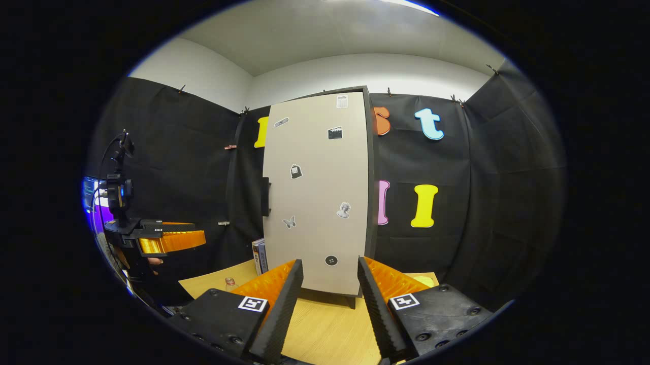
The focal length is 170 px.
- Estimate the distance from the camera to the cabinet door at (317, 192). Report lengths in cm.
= 48.8
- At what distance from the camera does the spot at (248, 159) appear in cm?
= 120.4
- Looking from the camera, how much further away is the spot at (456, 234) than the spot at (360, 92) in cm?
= 29.6
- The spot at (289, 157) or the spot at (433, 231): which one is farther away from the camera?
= spot at (433, 231)
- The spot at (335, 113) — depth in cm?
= 48.1
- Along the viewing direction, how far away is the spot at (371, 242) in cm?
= 43.3
